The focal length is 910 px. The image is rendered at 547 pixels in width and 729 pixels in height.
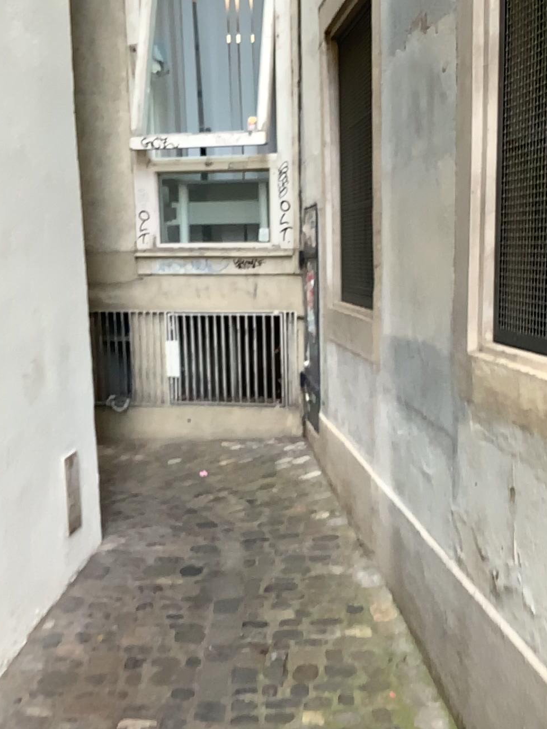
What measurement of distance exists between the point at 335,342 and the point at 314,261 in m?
0.56

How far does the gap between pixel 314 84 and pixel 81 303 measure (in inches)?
65.8

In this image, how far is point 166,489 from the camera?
459 cm

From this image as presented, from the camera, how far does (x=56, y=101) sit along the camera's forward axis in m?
3.52

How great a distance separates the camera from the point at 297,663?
284 centimetres

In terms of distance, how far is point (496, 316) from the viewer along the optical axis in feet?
7.69

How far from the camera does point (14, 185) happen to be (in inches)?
118

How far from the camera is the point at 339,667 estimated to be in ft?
9.18

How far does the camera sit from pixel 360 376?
389 centimetres

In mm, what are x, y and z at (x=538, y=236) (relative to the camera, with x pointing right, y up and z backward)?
(618, 299, -2104)

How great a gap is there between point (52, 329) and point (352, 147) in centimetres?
169

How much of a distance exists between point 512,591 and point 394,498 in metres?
1.08

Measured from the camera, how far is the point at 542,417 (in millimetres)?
1837

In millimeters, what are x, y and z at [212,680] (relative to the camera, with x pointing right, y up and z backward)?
(-185, -964, -2756)

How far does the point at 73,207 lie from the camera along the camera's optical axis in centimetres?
369

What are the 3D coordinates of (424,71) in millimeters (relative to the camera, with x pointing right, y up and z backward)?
(445, 862, -2685)

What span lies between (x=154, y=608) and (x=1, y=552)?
2.11ft

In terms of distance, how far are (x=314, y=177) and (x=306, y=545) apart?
1904 millimetres
